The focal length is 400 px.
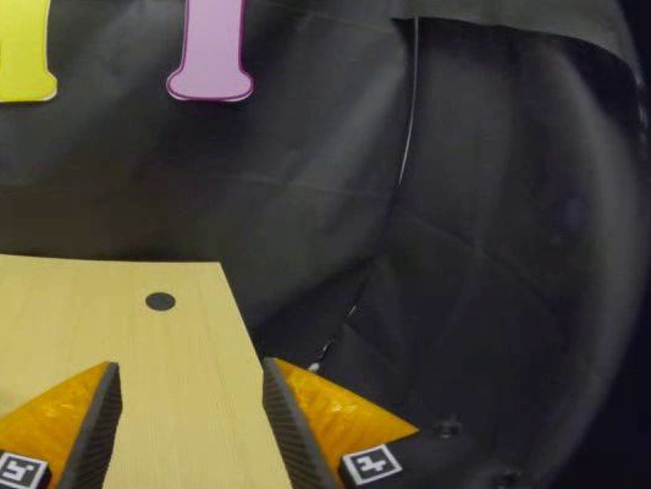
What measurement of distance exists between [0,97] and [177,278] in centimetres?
55.8

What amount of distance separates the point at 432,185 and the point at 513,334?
1.346 feet

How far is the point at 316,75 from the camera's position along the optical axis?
78.4cm

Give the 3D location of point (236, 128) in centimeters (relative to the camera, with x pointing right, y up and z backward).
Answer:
(-16.8, 26.3, -75.9)

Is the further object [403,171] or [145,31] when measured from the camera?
[403,171]

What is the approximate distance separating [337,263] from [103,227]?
57.3 cm

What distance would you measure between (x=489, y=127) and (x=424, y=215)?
0.912 feet

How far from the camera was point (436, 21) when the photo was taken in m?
0.80

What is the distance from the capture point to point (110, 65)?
59.3 cm

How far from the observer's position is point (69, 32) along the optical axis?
20.86 inches

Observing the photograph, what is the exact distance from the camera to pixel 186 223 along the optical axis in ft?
2.63

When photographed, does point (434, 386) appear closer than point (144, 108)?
No

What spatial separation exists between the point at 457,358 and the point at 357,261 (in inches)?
15.25

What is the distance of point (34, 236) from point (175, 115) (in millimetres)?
417

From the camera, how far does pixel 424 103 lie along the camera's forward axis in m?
0.88

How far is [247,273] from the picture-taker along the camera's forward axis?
0.93 metres

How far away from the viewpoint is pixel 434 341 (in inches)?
35.81

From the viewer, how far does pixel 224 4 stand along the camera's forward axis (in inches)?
24.59

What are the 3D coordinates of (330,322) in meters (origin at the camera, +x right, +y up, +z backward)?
(0.023, -0.243, -1.119)

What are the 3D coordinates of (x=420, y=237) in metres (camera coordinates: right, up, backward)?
(0.231, 0.016, -0.942)
